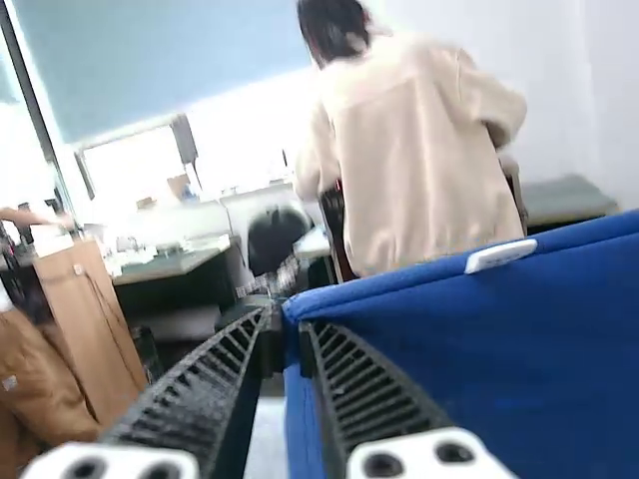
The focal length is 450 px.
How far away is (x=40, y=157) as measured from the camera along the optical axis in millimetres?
2421

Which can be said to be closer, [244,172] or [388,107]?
[388,107]

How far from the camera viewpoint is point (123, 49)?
2.400 metres

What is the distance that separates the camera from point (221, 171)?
2388mm

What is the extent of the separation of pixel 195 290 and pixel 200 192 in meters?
0.530

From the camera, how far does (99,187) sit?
2.654 meters

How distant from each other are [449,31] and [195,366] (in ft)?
6.194

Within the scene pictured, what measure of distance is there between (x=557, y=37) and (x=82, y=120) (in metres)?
2.337

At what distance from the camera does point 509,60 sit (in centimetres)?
164.7

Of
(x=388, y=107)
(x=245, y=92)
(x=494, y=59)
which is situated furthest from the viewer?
(x=245, y=92)

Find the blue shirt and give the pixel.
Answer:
(479, 349)

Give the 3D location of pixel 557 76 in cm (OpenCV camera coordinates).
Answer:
(86.6, -55.4, 158.2)

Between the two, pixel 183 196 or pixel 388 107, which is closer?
pixel 388 107

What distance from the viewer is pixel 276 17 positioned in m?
2.127

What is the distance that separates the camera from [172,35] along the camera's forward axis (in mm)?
2301

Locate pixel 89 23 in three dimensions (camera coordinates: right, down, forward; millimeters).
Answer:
(-1164, -1131, 2425)

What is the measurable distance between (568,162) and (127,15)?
7.158 ft

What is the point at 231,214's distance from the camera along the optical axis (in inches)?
93.59
